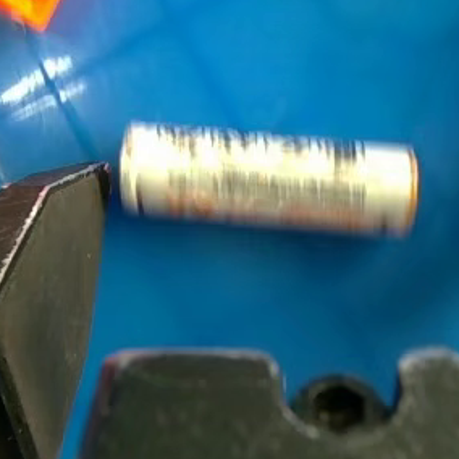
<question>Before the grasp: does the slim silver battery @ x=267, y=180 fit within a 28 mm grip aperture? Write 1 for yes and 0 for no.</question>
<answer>1</answer>
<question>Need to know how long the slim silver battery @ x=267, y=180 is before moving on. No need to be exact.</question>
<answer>46 mm</answer>
